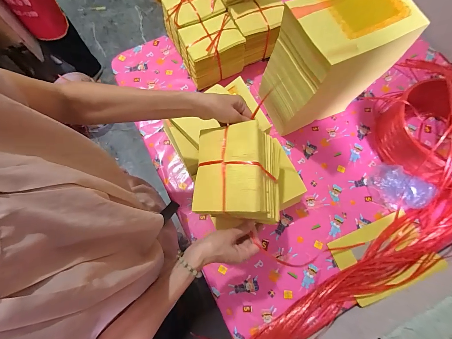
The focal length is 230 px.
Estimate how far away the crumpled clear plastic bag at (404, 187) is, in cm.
62.1
